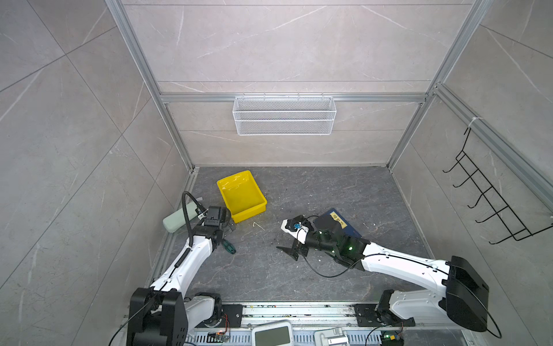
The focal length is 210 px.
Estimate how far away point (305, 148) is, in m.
1.18
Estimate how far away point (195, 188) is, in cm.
113.8
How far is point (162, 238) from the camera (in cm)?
99.9
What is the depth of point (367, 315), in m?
0.75
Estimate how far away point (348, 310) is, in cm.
76.7
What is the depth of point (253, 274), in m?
0.85
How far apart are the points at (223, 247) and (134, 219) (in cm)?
35.7
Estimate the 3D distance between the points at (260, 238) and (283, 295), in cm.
25.1
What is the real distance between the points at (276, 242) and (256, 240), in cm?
9.1
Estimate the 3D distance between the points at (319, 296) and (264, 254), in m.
0.27
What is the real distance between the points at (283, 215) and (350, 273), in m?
0.38
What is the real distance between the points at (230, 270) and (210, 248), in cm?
32.6
